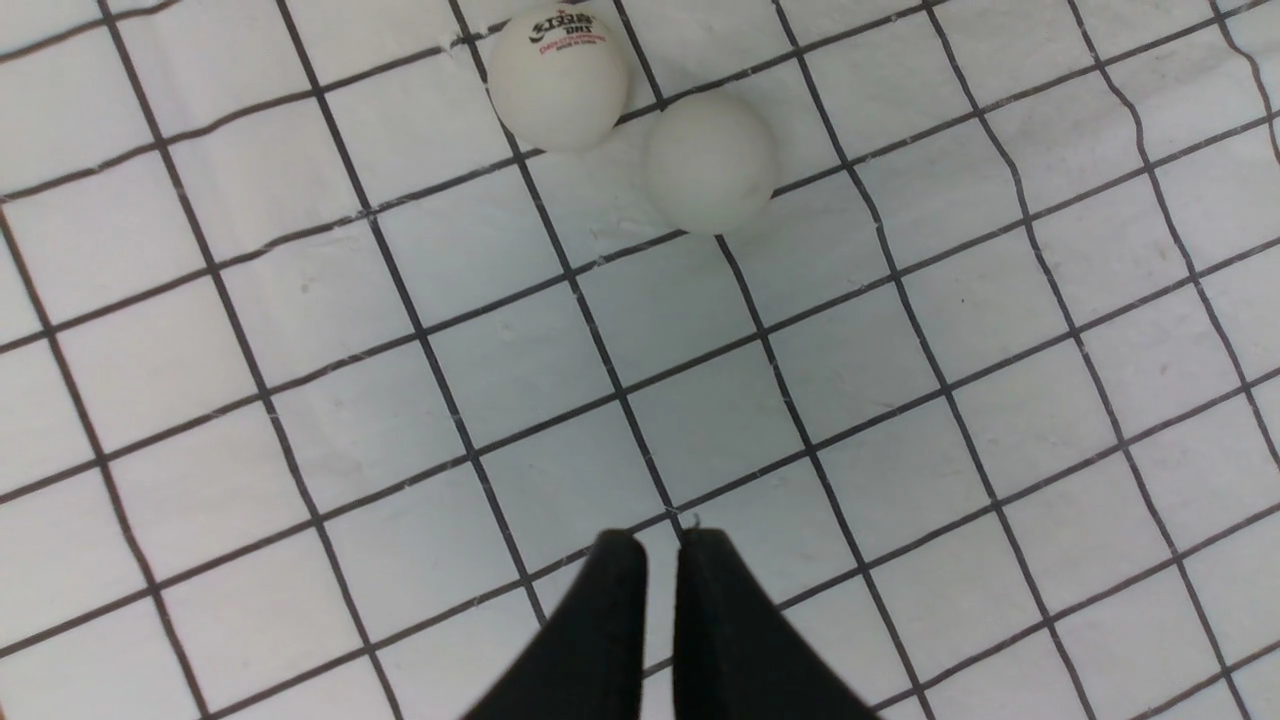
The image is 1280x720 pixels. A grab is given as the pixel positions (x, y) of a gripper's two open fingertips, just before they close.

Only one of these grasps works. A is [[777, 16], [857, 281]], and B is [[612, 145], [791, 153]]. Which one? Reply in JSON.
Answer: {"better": "B", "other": "misses"}

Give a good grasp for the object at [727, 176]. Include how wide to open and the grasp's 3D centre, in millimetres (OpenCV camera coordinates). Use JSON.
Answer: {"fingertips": [[613, 122], [787, 230]], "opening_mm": 61, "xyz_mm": [17, -59, 271]}

